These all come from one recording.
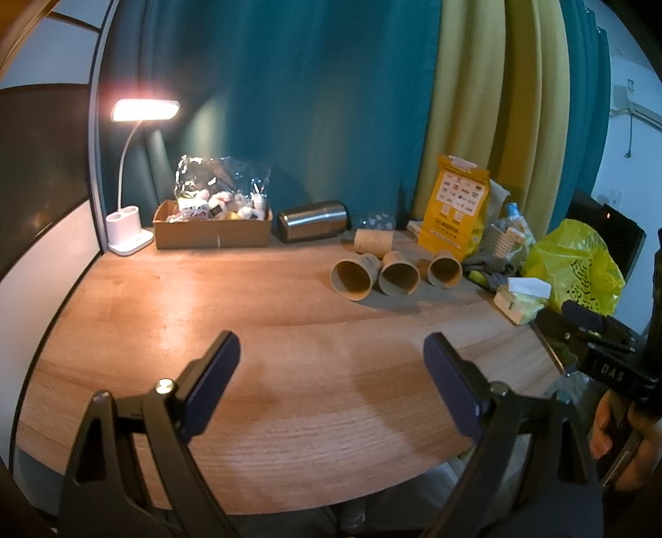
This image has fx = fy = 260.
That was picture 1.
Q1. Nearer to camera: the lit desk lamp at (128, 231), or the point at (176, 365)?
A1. the point at (176, 365)

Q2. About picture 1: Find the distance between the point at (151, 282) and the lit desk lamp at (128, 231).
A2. 6.9 in

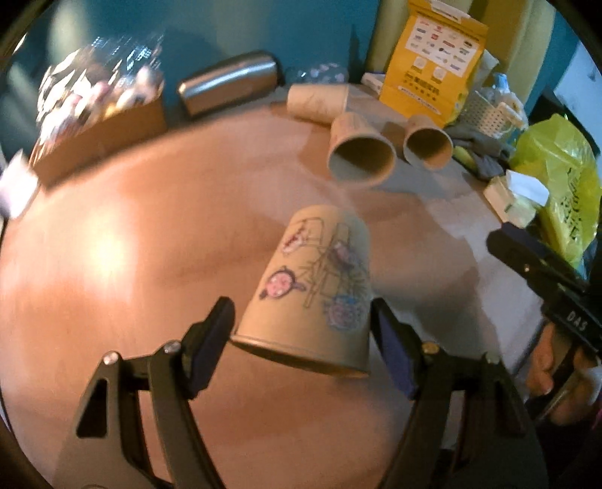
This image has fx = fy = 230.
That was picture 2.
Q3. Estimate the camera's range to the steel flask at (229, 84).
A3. 10.7 in

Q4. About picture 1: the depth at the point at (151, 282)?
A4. 14.5 in

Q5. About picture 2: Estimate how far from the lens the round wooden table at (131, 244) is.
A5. 7.3 in

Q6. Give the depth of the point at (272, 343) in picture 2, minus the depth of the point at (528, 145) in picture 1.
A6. -17.9 in

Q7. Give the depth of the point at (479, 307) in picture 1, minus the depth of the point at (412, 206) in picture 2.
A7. 8.0 in

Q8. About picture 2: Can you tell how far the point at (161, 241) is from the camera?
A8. 7.6 in

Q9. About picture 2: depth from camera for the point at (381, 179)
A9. 9.7 in

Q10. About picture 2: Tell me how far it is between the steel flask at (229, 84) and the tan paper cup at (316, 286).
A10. 12.9 in

